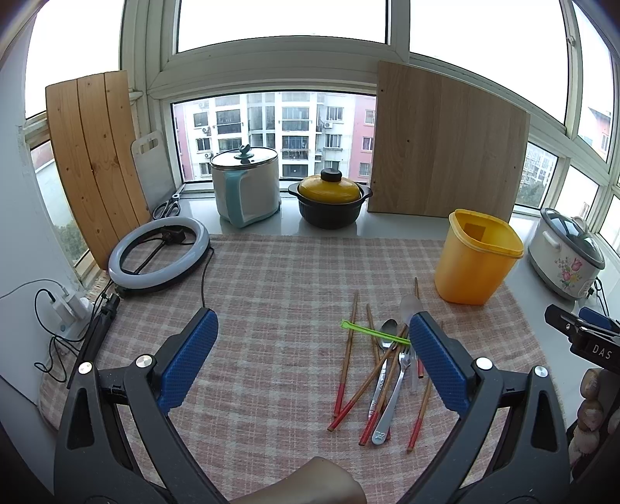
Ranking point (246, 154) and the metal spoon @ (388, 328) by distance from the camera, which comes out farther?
point (246, 154)
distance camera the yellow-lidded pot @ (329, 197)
about 51.8 cm
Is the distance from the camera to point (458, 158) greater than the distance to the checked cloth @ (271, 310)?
yes
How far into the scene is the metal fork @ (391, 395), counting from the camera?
about 25.0 cm
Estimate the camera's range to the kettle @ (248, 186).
about 49.9 cm
